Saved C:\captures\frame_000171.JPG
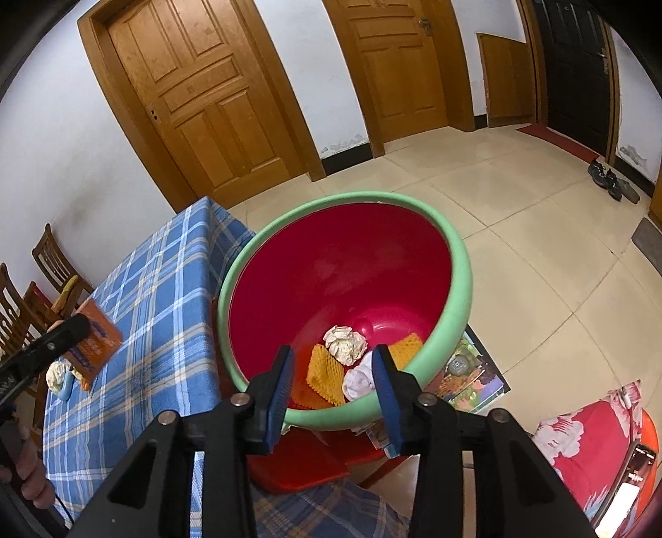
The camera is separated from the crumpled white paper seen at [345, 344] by 40.0cm.
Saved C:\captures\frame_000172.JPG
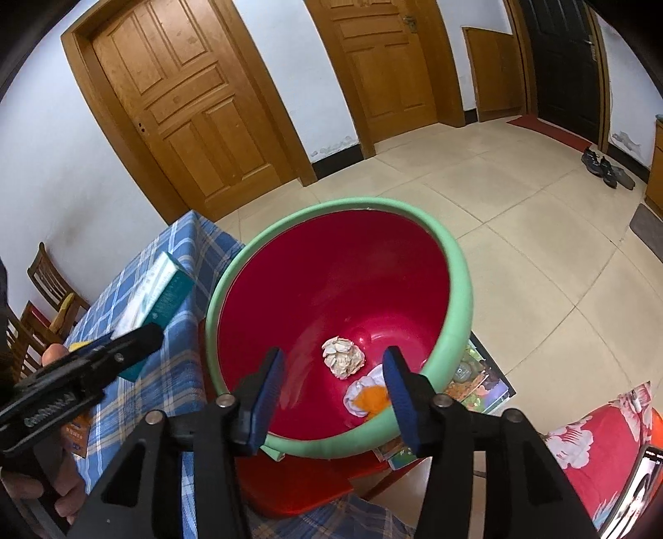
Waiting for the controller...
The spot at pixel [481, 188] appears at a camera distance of 102.0cm.
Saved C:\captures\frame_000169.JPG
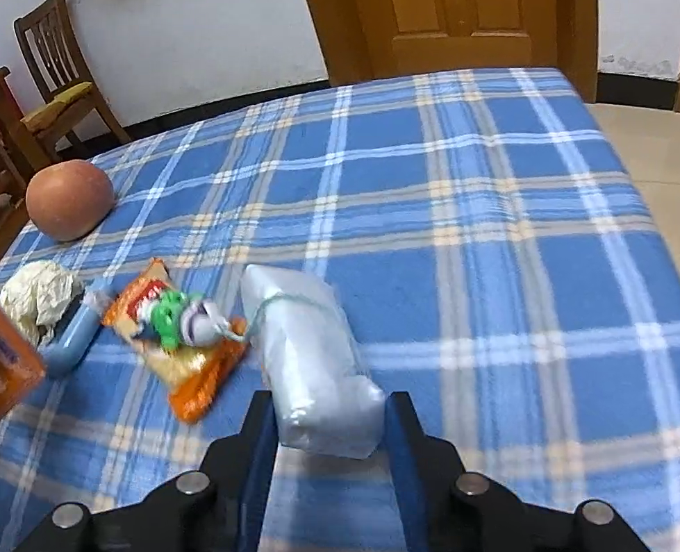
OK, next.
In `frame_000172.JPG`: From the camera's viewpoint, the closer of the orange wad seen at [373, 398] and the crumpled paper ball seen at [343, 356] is the orange wad.
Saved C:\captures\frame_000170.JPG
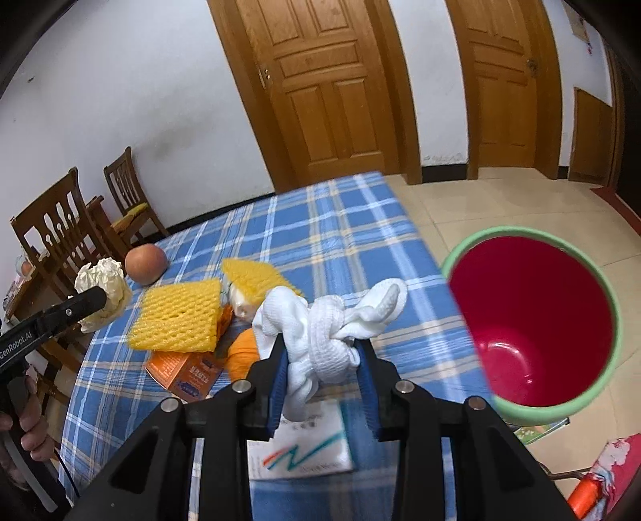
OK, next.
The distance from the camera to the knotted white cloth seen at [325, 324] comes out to 10.4cm.
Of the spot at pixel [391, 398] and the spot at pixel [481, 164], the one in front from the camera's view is the spot at pixel [391, 398].
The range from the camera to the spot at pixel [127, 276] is 40.9cm.
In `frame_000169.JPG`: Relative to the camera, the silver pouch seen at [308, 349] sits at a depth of 11.9cm.
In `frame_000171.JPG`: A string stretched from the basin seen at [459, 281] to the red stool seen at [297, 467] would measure 22.5cm.
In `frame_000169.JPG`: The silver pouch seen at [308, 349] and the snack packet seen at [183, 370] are 7.9cm apart.
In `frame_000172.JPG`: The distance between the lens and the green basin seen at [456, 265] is 14.8cm.
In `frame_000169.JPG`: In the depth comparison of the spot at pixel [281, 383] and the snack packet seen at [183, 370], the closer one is the spot at pixel [281, 383].
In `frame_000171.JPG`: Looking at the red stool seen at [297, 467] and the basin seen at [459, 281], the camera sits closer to the basin.
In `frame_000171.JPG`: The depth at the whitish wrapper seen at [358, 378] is 33.6cm.
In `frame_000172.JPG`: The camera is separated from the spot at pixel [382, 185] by 127.5cm.
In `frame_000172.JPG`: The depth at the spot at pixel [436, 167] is 124.1cm.
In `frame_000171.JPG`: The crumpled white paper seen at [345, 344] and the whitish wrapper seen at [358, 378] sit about 7.4cm from each other.
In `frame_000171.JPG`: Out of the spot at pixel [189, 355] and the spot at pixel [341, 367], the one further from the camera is the spot at pixel [341, 367].
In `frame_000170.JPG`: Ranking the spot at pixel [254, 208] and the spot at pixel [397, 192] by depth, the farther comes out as the spot at pixel [397, 192].
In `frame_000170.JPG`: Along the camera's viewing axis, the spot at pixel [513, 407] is 13.5cm out.
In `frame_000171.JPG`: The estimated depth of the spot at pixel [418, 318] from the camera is 38.9cm.
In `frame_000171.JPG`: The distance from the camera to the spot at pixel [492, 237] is 85.3cm.
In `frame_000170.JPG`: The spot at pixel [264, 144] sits 134.5cm from the camera.
